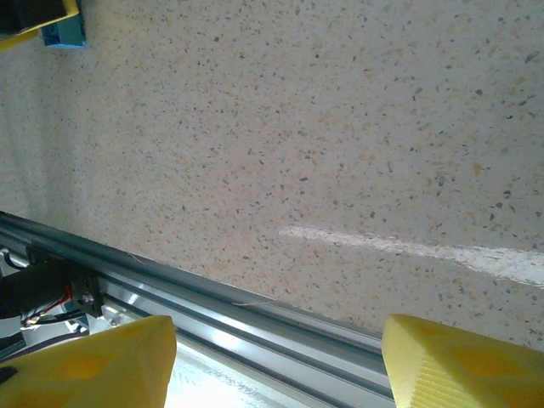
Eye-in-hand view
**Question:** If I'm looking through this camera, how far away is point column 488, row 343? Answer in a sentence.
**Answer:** That's 7.1 centimetres.

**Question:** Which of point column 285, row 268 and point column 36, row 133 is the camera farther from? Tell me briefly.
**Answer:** point column 36, row 133

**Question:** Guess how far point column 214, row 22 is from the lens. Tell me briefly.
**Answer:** About 21.8 centimetres from the camera.

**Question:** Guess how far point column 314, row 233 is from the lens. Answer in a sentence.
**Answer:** The camera is 21.9 centimetres from point column 314, row 233.

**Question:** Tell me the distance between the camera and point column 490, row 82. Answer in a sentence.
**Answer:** The depth is 14.5 centimetres.

